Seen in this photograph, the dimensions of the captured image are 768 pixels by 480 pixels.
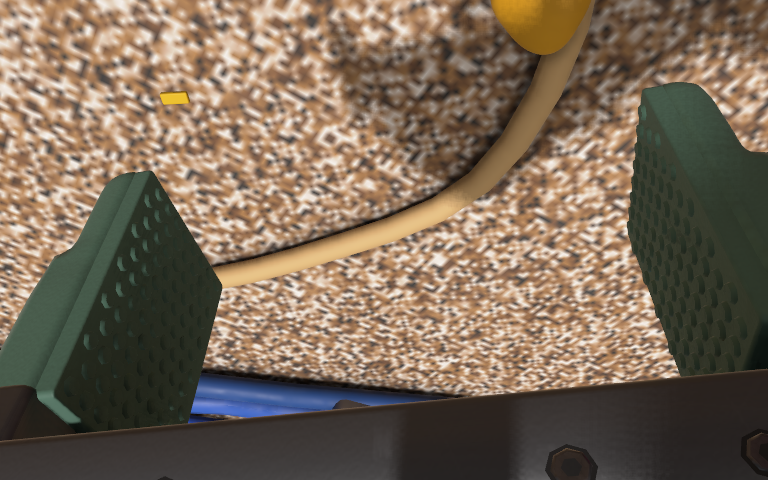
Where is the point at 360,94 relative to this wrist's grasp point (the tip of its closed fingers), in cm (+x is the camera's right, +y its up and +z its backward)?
(-1.7, 7.6, -22.6)

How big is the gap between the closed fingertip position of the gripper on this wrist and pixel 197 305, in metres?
0.050

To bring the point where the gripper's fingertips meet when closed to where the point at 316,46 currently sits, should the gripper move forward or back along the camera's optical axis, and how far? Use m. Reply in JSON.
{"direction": "forward", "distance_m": 0.205}

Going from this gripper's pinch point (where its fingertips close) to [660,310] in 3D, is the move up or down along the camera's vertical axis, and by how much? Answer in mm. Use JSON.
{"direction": "down", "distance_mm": 22}

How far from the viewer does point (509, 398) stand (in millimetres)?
66

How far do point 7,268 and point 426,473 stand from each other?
1.647ft

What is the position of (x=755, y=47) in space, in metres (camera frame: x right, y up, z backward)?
(0.201, 0.104, -0.333)

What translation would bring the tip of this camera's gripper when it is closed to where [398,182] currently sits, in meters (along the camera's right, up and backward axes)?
(0.006, 0.030, -0.273)

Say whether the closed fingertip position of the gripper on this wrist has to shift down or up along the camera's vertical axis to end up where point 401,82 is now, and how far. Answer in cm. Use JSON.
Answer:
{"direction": "up", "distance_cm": 8.2}

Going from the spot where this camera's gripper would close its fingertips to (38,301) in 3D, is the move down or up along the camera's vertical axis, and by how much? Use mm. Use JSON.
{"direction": "down", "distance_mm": 18}

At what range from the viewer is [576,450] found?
2.38 inches

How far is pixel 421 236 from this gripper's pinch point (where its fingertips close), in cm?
30.9

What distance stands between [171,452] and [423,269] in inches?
15.69

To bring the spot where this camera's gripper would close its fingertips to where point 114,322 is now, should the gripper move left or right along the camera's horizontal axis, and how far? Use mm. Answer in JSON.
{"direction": "left", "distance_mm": 50}

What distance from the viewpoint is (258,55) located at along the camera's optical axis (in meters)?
0.340

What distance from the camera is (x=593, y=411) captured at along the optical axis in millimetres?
63

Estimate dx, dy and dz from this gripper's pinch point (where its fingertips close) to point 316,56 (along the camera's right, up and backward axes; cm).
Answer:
(-4.1, 9.3, -20.9)

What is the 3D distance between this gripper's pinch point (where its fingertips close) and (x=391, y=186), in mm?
277

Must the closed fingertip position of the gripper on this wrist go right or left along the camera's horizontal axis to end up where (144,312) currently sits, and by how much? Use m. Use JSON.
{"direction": "left", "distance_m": 0.048}

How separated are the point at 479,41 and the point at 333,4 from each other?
80mm
